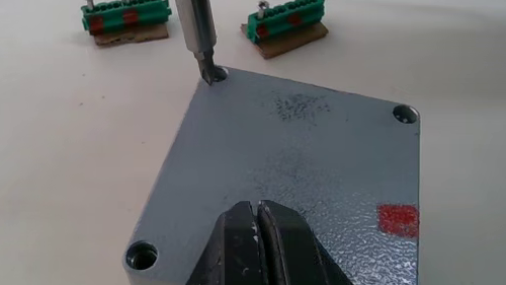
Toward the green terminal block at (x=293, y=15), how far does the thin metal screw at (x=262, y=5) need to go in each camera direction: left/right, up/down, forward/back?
Right: 18 mm, down: 1 mm and forward: 9 mm

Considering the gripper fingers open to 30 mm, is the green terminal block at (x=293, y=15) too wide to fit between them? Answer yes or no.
No

